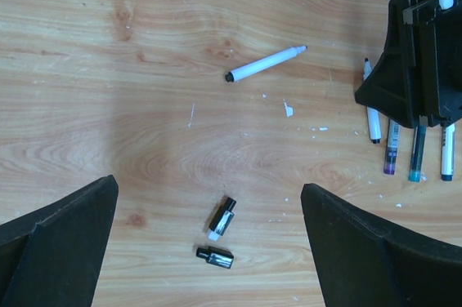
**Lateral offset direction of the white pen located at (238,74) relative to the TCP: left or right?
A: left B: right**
B

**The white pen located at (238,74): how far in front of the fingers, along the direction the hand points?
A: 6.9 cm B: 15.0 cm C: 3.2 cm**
B

